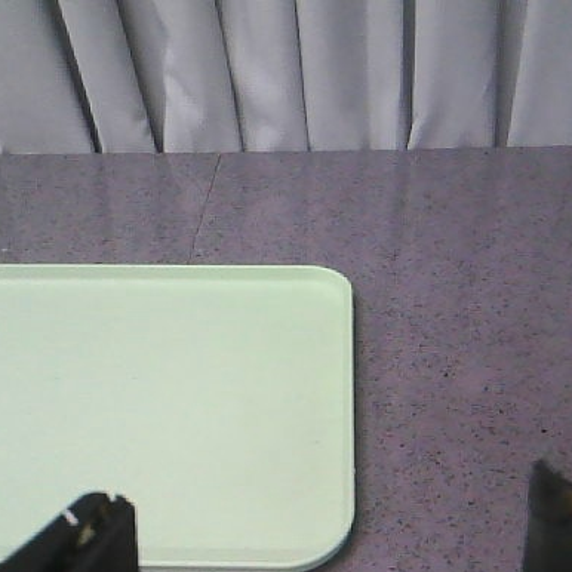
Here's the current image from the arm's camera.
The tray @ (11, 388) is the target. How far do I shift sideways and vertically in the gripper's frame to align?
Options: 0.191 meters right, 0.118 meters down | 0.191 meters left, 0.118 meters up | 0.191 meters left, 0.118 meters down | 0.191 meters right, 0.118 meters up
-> 0.191 meters left, 0.118 meters down
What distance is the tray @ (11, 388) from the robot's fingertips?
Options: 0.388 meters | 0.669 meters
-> 0.388 meters
